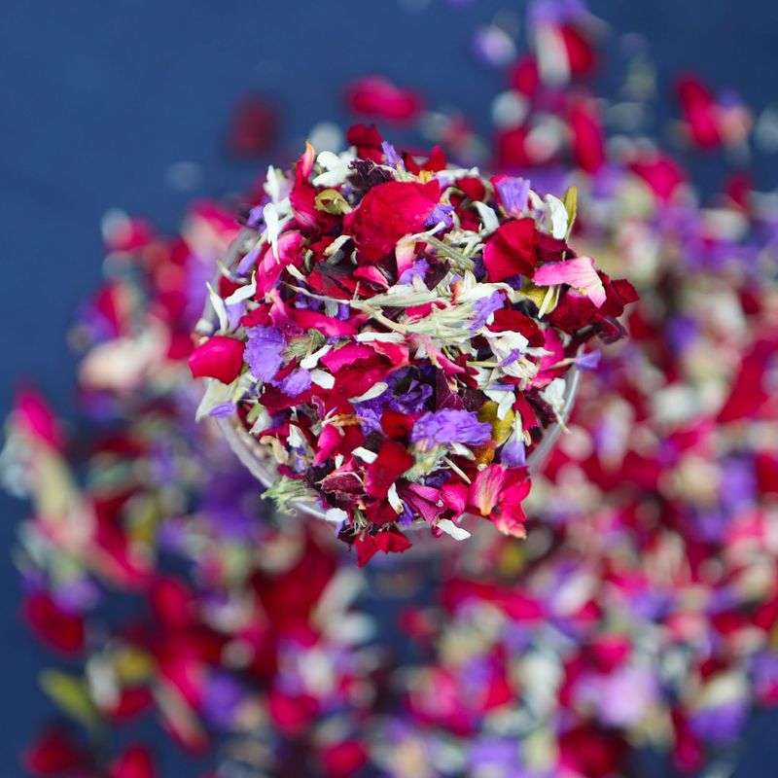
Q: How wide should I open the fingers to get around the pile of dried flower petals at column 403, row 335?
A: 7.5 centimeters
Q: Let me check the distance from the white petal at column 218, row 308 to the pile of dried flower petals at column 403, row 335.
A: 3.9 centimeters
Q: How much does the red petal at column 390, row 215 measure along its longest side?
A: 1.8 centimeters
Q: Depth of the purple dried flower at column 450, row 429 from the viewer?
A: 25.9 centimeters
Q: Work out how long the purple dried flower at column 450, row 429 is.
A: 1.4 centimeters
